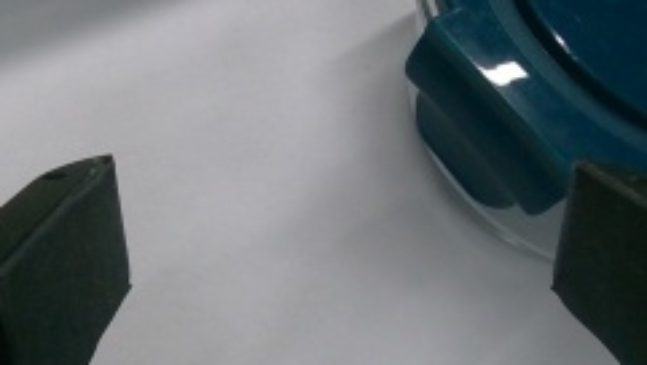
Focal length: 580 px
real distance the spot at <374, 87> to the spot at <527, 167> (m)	0.092
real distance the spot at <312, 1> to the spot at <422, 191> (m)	0.088
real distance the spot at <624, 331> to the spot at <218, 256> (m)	0.110
